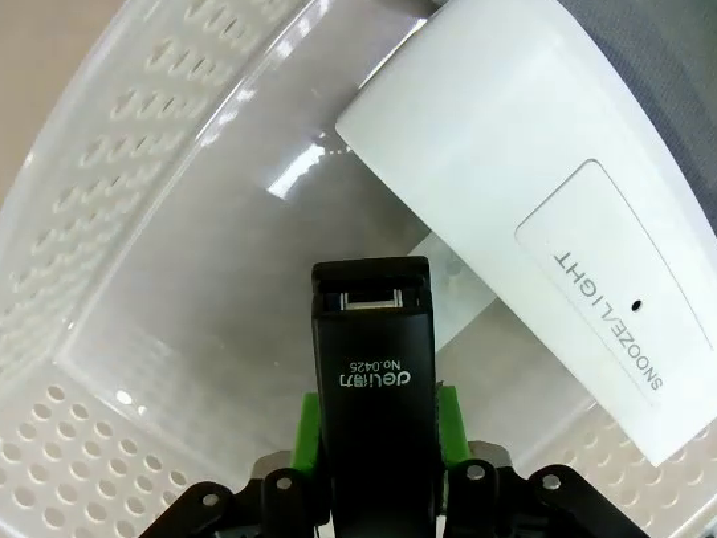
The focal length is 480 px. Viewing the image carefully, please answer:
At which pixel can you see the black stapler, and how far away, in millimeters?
(370,392), 108 millimeters

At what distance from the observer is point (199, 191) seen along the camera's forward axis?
0.493ft

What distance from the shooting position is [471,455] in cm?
10.7

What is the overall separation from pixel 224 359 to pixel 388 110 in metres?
0.117

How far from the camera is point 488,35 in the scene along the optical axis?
0.261ft

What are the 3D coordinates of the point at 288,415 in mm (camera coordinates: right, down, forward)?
(-27, 57, 180)

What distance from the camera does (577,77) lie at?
7.9cm

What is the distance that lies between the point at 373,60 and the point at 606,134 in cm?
8.1

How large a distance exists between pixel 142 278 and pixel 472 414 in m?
0.137

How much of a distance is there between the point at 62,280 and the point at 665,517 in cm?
21.4

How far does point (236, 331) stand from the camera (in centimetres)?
16.7

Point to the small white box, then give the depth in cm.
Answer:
(542, 192), 8.9 cm

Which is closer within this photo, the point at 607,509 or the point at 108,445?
the point at 607,509

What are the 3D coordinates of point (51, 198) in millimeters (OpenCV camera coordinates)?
(-65, -15, 86)

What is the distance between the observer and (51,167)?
0.262 feet

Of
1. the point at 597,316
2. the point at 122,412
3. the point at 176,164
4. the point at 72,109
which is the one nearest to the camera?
the point at 72,109

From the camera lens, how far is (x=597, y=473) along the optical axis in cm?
16.3

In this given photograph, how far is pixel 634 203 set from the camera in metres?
0.088

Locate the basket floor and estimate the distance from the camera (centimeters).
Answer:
(186, 298), 16.2 centimeters

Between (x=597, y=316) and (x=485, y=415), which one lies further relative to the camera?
(x=485, y=415)
